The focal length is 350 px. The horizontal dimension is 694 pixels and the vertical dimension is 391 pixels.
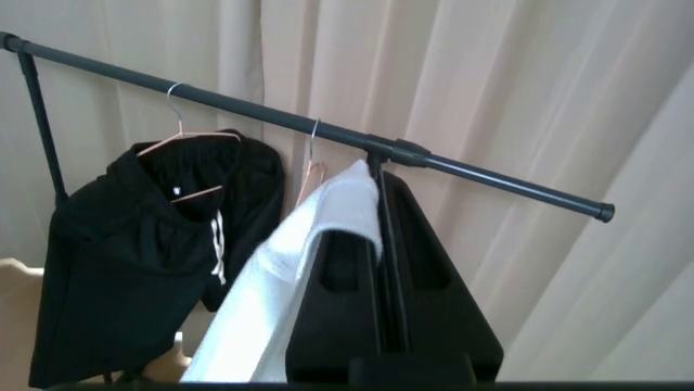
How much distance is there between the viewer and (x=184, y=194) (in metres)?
0.684

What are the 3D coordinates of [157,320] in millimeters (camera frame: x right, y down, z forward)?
(-397, 262, 730)

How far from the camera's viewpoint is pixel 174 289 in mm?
709

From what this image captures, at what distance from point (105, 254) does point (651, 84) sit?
3.025 ft

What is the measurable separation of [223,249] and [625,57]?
805 mm

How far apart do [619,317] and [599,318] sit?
3.8 centimetres

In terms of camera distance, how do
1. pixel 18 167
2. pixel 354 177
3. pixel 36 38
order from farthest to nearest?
pixel 18 167, pixel 36 38, pixel 354 177

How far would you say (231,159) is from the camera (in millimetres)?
727

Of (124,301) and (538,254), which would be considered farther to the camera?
(538,254)

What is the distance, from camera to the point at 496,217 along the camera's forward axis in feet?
2.431

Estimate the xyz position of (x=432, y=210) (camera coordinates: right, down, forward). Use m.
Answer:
(0.201, 0.035, 0.844)

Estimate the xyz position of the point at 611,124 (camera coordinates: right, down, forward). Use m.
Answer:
(0.453, -0.122, 0.606)

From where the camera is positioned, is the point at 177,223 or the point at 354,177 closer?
the point at 354,177

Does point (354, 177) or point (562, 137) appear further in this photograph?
point (562, 137)

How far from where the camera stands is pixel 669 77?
53.6 centimetres

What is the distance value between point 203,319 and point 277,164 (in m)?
0.757

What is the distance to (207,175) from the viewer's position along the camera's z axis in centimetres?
70.5

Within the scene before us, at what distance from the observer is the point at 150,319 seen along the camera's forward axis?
0.714m

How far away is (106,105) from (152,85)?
557 millimetres

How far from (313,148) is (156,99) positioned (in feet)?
1.539

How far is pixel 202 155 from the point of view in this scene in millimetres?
675

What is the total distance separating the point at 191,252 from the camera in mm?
680

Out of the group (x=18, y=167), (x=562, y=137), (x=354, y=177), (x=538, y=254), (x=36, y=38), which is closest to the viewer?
(x=354, y=177)
